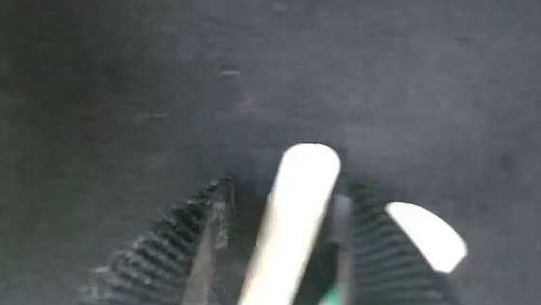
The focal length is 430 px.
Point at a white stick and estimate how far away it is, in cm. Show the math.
Location: (307, 172)
Opposite edges: (255, 251), (305, 267)
Span in the image = √((305 - 255)² + (267 - 251)²) = 52 px
Physical span ≈ 1.5 cm
Depth = focal length · physical span / span in the image = 430 · 1.5 / 52 = 12.4 cm
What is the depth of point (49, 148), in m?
0.114
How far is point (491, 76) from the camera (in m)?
0.102
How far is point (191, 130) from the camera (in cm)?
11.1
